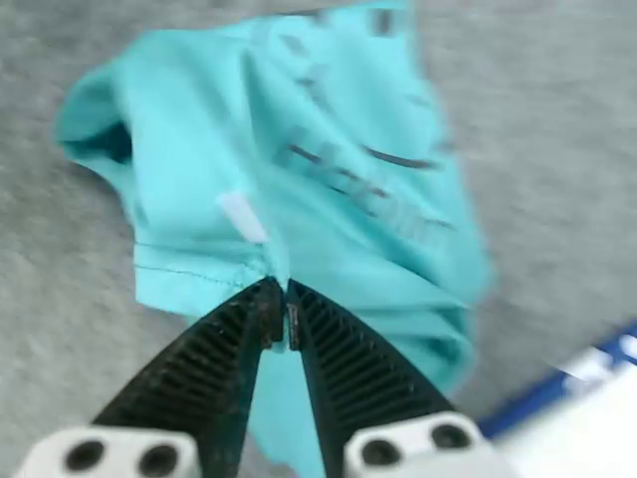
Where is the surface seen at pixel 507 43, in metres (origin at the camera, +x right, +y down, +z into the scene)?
(0.084, -0.082, 0.196)

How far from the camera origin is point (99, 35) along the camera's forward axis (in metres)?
0.171

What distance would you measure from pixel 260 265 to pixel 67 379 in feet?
0.385

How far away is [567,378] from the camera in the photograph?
0.237 m

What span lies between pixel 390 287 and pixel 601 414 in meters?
0.130

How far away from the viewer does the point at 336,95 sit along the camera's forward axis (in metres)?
0.177

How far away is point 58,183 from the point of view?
0.590ft

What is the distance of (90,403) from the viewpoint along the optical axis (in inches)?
7.98

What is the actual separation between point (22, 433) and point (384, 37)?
0.762 feet

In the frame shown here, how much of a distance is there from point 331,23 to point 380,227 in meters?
0.083

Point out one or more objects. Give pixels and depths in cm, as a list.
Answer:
- teal shirt (300, 169): 17.6 cm

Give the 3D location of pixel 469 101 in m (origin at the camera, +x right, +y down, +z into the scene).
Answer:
(0.069, -0.058, 0.200)

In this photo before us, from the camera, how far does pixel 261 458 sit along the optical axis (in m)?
0.223

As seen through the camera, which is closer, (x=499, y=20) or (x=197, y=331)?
(x=197, y=331)

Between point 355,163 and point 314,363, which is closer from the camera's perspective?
point 314,363

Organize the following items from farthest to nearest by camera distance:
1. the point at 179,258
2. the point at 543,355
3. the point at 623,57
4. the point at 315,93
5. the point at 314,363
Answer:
the point at 543,355, the point at 623,57, the point at 315,93, the point at 179,258, the point at 314,363

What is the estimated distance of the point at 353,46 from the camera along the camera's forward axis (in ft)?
0.594

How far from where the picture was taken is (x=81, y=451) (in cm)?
7.3
